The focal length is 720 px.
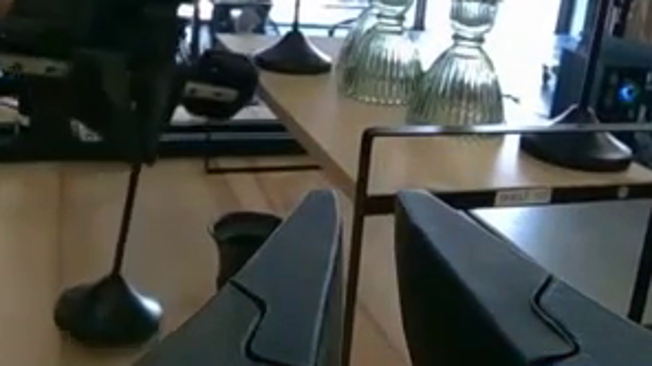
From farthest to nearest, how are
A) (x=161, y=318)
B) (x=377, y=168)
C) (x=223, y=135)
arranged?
1. (x=223, y=135)
2. (x=161, y=318)
3. (x=377, y=168)

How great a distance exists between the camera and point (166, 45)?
0.454 meters

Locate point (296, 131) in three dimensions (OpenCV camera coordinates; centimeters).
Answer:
(-2.0, -3.4, 46.7)

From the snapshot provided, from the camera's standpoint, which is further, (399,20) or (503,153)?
(399,20)

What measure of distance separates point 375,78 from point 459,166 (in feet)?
0.437

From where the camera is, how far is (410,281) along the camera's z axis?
98 mm

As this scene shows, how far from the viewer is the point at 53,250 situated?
1.887 ft

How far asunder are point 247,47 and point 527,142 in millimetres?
306

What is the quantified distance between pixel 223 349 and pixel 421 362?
4.1 centimetres

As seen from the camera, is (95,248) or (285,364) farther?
(95,248)

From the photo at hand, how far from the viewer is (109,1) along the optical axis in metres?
0.437

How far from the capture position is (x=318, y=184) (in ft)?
2.485

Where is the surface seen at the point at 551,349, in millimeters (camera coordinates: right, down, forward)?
(20, 14, 64)

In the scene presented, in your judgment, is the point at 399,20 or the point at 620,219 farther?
the point at 620,219

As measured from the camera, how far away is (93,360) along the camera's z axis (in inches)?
17.96

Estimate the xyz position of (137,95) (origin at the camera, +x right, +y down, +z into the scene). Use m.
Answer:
(-0.119, -0.055, 0.449)

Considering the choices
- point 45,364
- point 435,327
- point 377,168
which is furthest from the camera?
point 45,364

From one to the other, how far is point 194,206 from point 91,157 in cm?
15.9

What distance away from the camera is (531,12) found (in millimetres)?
4573

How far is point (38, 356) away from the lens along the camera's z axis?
453mm

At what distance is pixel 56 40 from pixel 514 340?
0.425 m

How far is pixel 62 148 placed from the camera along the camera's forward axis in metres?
0.748

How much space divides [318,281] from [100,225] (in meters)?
0.582
